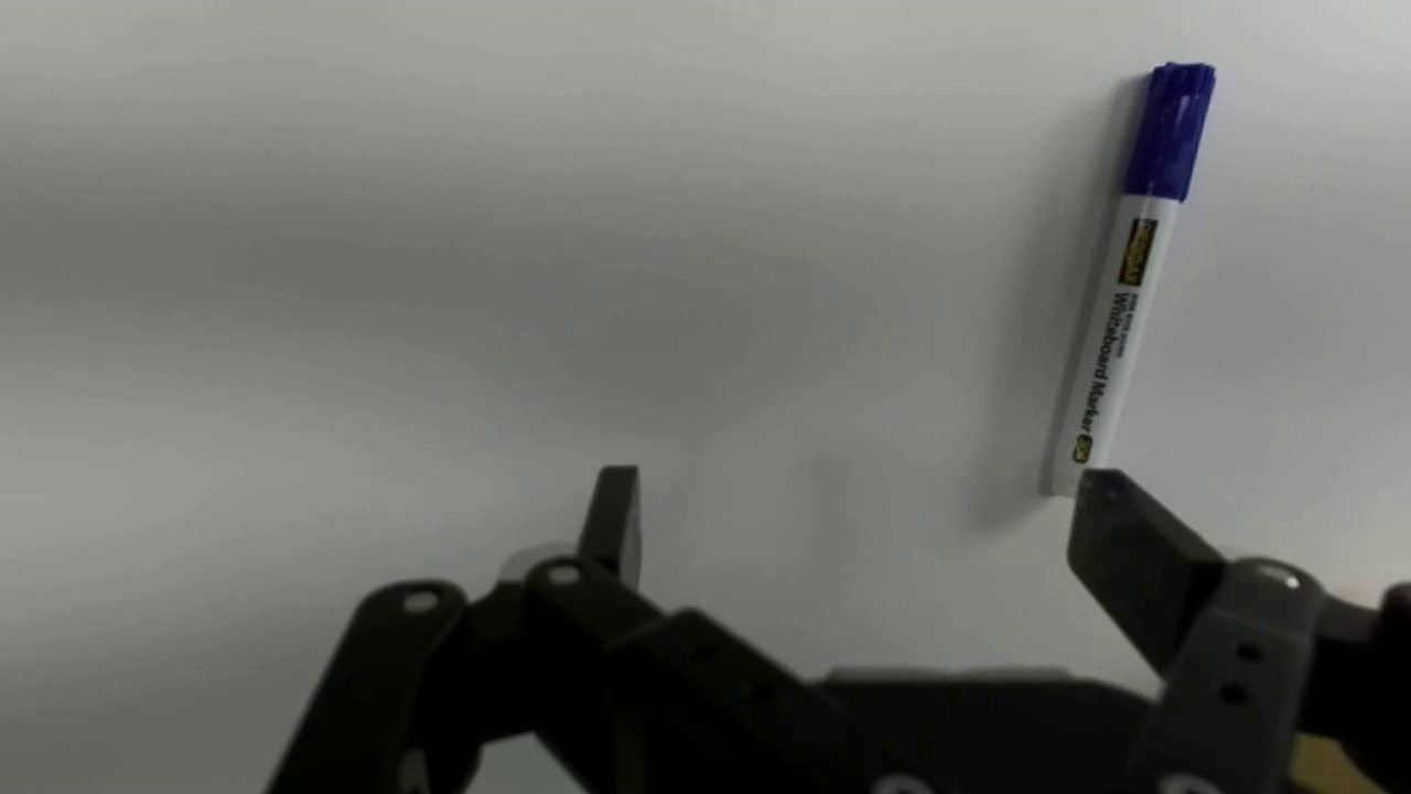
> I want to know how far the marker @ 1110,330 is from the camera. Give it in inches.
Roughly 9.6 in.
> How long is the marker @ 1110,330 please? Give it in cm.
That's around 13.0 cm.
